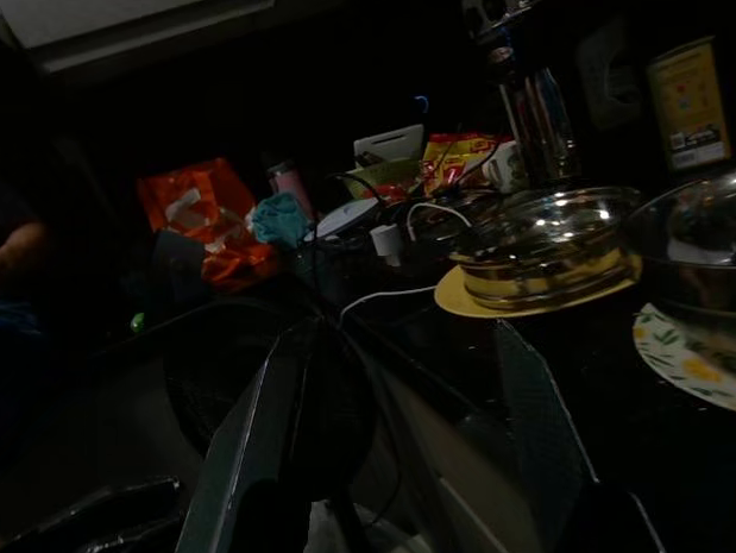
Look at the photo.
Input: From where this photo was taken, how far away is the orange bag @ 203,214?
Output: Approximately 44.3in
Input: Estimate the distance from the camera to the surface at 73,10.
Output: Approximately 39.7in
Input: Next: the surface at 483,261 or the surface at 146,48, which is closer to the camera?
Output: The surface at 483,261
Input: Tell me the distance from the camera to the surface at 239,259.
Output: Approximately 45.0in
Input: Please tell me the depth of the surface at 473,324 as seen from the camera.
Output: Approximately 16.4in
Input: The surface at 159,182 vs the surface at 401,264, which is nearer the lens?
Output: The surface at 401,264
